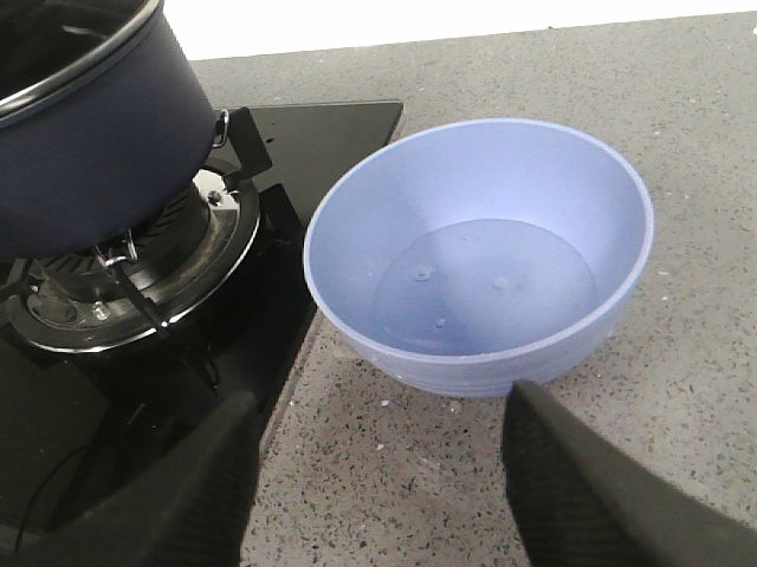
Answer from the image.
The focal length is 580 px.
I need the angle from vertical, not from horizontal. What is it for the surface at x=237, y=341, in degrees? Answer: 90°
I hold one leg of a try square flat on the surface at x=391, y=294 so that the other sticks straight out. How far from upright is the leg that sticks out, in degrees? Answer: 17°
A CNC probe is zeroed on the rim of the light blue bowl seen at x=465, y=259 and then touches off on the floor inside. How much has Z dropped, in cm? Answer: 6 centimeters
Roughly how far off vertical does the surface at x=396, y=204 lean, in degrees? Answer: 16°
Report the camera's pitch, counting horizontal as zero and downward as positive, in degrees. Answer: 47°
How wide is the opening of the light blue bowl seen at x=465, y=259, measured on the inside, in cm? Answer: 14 centimeters
